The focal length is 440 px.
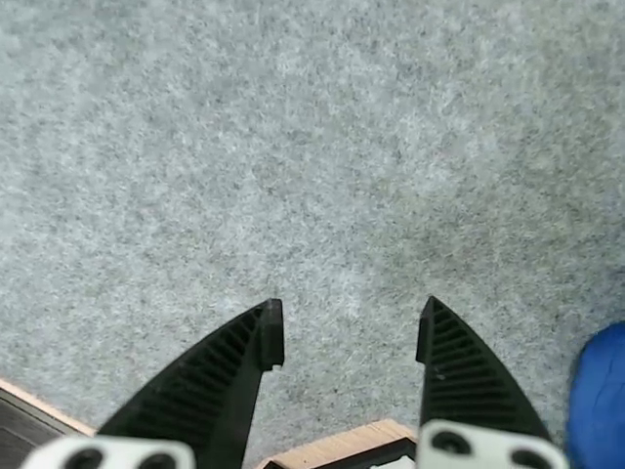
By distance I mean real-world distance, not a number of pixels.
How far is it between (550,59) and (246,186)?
0.387 feet

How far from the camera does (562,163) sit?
0.549ft

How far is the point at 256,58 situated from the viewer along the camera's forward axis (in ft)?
0.52

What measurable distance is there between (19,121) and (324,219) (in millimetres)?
122

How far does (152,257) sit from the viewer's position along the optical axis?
185 millimetres

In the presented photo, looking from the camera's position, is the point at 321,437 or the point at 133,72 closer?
the point at 133,72

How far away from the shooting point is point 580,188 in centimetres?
17.0

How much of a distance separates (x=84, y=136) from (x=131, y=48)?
3.8 centimetres

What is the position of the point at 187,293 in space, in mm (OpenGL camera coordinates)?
(-49, -26, -189)

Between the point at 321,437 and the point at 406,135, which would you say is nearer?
the point at 406,135

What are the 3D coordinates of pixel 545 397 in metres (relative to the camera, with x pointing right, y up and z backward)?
(0.111, -0.075, -0.203)

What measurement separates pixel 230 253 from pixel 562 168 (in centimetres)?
13.2

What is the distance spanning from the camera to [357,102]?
0.532 feet

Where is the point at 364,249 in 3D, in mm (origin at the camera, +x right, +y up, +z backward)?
(25, -7, -181)

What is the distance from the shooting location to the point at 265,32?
0.16 m

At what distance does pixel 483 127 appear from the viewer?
164 millimetres

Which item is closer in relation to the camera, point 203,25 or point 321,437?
point 203,25

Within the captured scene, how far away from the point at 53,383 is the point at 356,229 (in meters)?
0.16

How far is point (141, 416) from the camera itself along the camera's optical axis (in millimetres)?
85

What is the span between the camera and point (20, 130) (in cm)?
16.9

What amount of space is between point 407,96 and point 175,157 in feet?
0.29
